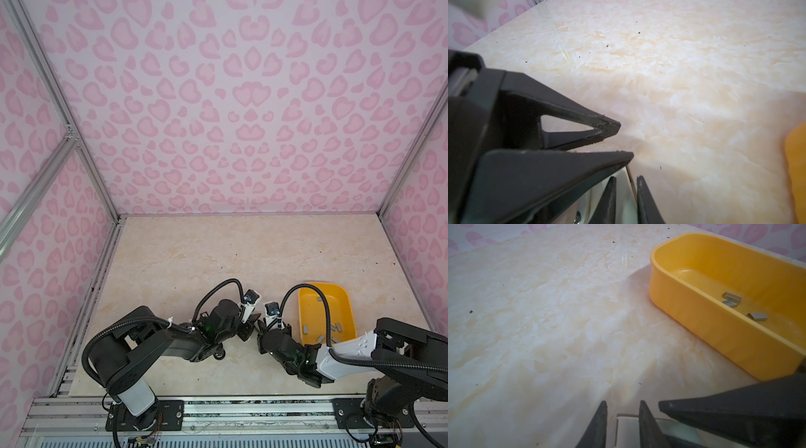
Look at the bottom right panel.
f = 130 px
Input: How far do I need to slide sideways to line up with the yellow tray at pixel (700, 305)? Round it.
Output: Relative to the jaws, the side-to-side position of the yellow tray at pixel (700, 305) is 9 centimetres to the right.
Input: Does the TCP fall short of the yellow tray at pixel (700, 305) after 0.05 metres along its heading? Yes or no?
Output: Yes
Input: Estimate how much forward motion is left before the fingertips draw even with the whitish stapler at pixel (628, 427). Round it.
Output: For the fingertips to be even with the whitish stapler at pixel (628, 427), the arm must advance 1 centimetre.
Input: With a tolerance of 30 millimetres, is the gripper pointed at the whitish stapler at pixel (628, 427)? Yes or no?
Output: No
